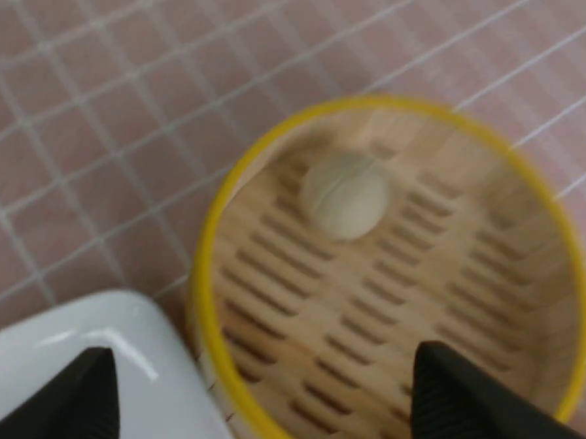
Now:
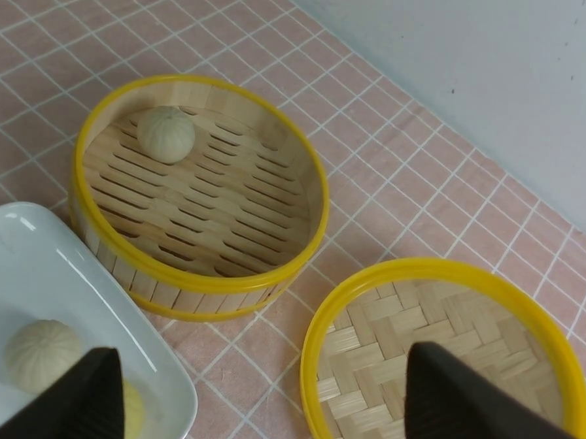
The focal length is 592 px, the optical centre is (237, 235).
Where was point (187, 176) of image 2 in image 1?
[363, 263]
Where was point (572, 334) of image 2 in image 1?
out of view
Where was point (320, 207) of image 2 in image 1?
[580, 344]
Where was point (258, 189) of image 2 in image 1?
[471, 288]
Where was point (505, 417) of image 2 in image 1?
on the gripper
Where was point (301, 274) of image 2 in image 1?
hidden
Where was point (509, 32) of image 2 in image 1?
out of view
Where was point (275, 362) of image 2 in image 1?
out of view
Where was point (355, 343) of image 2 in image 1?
out of view
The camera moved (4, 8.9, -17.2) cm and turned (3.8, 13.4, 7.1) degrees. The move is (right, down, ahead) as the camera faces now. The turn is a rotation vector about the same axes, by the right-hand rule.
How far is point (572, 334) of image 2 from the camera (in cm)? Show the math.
In image 1: out of view, so can't triangulate
Estimated depth ≈ 61.1 cm
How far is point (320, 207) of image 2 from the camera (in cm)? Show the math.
In image 1: (580, 344)
Lens distortion: small
Corrected for the turn = (580, 344) rotated by (-3.8, -13.4, -7.1) degrees = (429, 341)
Disparity in y = 341 - 207 = 134 px
Pixels from centre = 341 - 235 = 106 px
Depth = (focal length × move down - pixels from centre × move ahead) / disparity = (592 × 8.9 - 106 × (-17.2)) / 134 = (5268.8 - (-1823.2)) / 134 = 7092 / 134 = 52.9 cm
